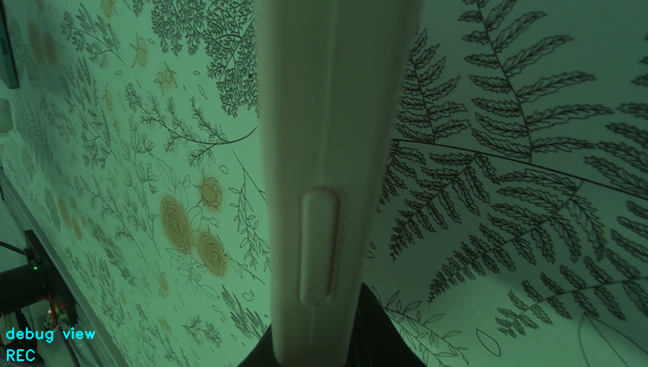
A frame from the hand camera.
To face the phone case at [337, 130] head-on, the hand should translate 0.0 inches right and 2.4 inches up.
